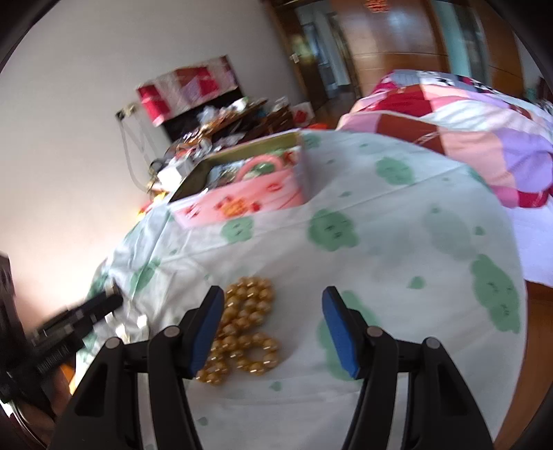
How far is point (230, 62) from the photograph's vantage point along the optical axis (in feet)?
5.222

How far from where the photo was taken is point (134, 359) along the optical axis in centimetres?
5.9

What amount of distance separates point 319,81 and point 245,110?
8.009ft

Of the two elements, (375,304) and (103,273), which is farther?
(103,273)

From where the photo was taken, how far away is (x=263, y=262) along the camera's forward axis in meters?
0.203

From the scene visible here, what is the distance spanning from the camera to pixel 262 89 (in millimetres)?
2005

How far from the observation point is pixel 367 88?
7.081ft

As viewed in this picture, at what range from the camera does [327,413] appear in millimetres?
89

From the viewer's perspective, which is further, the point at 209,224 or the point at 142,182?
the point at 142,182

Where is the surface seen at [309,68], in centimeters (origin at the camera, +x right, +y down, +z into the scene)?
(62.8, -266.7, 255.8)

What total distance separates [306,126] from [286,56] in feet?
4.094

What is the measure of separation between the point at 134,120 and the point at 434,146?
5.609 feet

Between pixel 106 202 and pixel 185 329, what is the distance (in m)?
1.568

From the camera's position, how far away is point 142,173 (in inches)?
51.67

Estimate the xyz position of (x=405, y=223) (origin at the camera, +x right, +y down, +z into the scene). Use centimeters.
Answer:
(12.3, -1.2, 16.4)

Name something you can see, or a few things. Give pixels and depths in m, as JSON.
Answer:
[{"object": "gold beads", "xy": [242, 329], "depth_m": 0.150}, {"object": "pink tin", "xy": [242, 204], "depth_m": 0.259}]

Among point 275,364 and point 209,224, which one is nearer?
point 275,364

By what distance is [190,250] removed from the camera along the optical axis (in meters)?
0.259
